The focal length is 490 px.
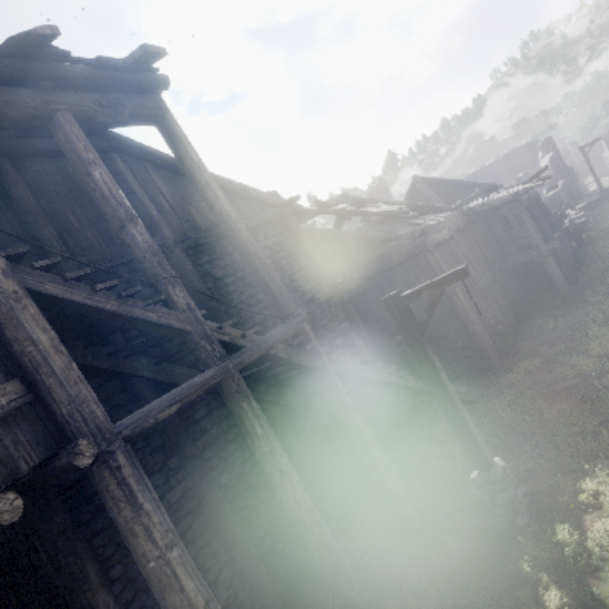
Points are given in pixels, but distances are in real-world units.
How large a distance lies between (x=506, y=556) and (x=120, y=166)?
11.0m

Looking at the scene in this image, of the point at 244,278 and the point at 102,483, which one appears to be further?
the point at 244,278

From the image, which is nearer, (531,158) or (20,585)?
(20,585)

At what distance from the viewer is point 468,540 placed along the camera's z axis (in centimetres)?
897

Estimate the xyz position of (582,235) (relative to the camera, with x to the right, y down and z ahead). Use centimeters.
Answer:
(1625, -400, 2751)

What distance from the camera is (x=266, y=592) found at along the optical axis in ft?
30.8

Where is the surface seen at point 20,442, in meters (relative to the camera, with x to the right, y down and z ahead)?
(-3.26, 1.61, 5.93)

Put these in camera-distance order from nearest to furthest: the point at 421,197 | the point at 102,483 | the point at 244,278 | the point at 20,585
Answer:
the point at 102,483, the point at 20,585, the point at 244,278, the point at 421,197

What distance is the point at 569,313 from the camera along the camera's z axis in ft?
58.7

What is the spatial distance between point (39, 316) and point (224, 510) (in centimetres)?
515

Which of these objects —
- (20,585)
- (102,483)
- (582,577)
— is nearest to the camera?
(102,483)

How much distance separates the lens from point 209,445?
997cm

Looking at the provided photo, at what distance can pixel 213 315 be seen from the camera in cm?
1143

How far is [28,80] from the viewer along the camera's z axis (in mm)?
7988

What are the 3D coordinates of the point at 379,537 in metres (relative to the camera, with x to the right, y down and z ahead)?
(1.65, 5.03, 10.41)

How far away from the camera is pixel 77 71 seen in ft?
27.4

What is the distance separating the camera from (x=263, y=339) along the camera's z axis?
9.09 metres

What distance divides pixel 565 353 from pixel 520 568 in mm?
9379

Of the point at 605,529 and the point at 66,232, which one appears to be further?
the point at 66,232

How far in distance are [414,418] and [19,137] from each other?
491 inches

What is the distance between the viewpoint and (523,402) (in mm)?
12264

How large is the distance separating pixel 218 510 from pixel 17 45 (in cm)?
816

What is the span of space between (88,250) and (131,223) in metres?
2.39
